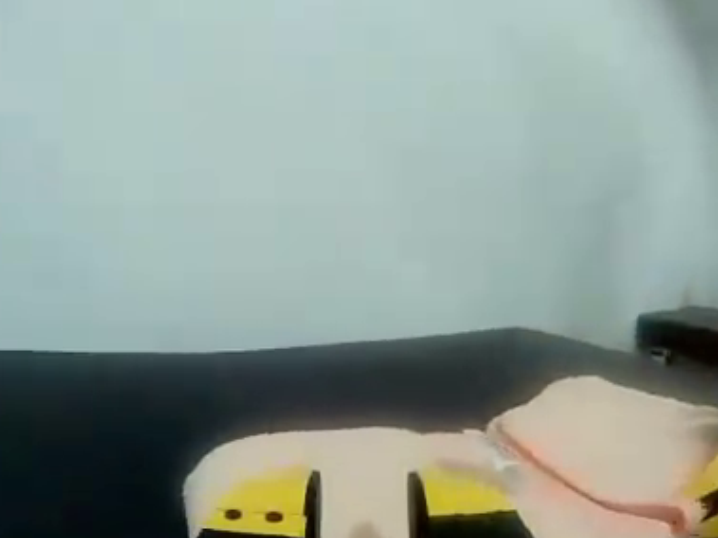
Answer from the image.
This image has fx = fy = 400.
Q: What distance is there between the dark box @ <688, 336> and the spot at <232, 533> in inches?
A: 48.5 inches.
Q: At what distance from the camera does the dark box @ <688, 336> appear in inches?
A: 33.0 inches.
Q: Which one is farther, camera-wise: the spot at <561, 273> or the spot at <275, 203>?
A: The spot at <561, 273>.
